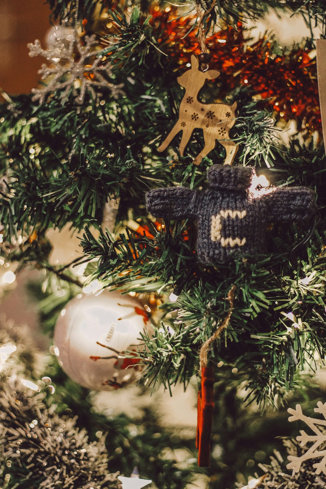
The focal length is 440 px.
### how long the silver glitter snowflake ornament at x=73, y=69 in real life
3.4in

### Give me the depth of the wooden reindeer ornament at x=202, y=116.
12.8in

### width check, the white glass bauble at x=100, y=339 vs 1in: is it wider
Yes

